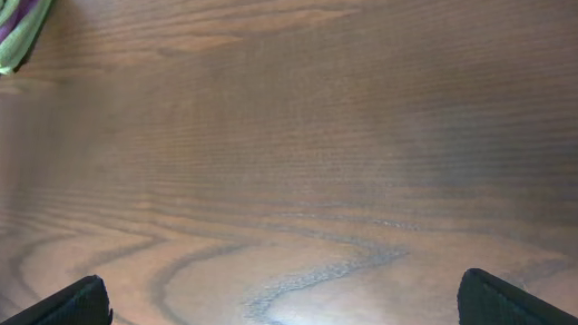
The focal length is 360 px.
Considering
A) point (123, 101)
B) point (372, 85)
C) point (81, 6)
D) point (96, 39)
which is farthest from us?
point (81, 6)

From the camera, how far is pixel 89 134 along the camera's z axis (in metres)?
0.381

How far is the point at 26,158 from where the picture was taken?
421 mm

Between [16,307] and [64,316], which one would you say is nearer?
[64,316]

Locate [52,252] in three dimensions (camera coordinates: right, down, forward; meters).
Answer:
(-0.243, 0.092, 0.358)

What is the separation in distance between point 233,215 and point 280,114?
0.088 m

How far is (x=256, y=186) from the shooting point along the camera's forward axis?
27.8 cm

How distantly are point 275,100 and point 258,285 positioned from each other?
0.142 m

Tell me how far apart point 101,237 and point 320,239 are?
218 mm

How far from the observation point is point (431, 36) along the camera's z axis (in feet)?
0.825

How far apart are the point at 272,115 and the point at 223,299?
0.480 ft

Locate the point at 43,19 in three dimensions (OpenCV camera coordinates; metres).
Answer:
(-0.341, -0.199, 0.489)

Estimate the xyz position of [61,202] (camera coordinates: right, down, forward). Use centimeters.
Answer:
(-24.2, 4.2, 37.3)

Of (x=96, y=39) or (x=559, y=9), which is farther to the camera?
(x=96, y=39)

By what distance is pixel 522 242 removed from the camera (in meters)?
0.199

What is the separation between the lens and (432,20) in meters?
0.254

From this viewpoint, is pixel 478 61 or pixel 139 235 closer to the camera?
pixel 478 61

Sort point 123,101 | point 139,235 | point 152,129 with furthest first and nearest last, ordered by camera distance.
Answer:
point 123,101, point 152,129, point 139,235

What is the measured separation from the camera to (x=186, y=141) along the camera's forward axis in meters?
0.320

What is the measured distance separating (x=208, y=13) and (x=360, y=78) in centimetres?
17.7

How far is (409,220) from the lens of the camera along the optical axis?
226 millimetres

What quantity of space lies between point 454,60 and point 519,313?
0.669 feet

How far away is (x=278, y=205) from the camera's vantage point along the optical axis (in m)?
0.266
